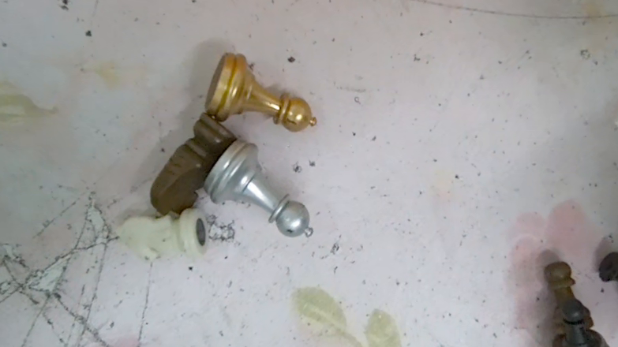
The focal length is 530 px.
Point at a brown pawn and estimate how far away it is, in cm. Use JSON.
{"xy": [181, 178], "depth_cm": 19.5}
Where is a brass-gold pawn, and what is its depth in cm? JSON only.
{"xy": [234, 96], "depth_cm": 19.3}
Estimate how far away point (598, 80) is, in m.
0.247
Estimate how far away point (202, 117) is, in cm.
19.9
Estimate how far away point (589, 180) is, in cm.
24.4
